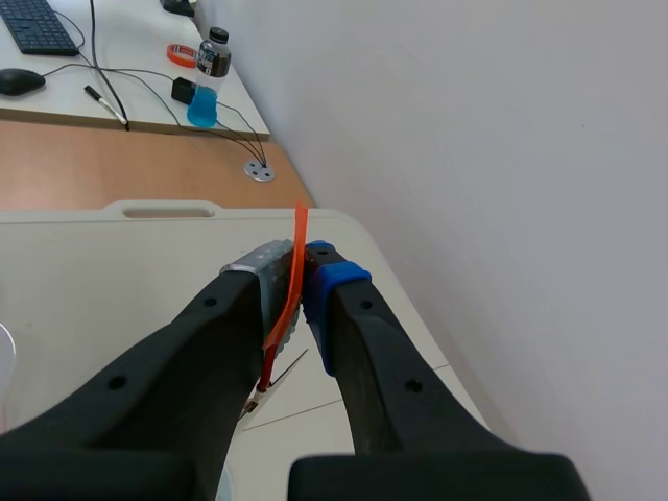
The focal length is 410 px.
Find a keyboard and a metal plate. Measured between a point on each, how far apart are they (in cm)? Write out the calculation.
Keyboard: pixel (38, 31), depth ≈ 92.6 cm
Metal plate: pixel (261, 172), depth ≈ 95.3 cm
Offset in the image plane ≈ 60.4 cm
Depth offset = 95.3 - 92.6 = 2.7 cm
Total distance = √(offset in the image plane² + depth offset²) = √(60.4² + 2.7²) = 60.5 cm
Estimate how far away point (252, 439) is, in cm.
35.5
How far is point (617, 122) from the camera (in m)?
0.453
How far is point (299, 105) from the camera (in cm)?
97.8
